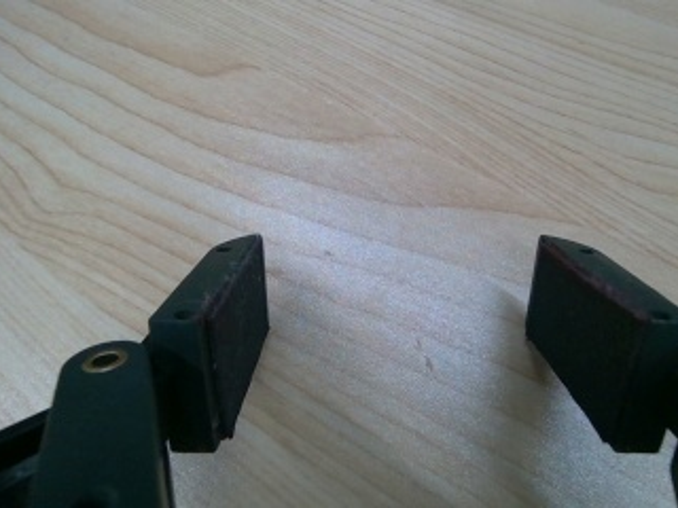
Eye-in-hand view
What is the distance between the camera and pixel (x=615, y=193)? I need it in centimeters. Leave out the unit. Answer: 12.3
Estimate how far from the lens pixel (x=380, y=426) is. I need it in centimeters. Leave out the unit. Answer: 9.7
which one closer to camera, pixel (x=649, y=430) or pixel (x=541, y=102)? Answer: pixel (x=649, y=430)
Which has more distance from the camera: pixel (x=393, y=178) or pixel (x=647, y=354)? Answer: pixel (x=393, y=178)
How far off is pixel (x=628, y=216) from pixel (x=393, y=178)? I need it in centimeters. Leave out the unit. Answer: 6.4
